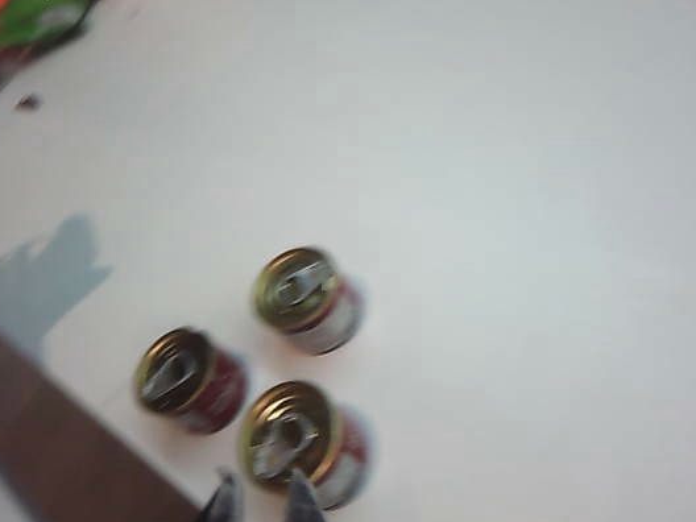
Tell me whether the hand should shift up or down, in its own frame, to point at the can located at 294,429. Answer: down
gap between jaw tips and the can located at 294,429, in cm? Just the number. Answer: 19.7
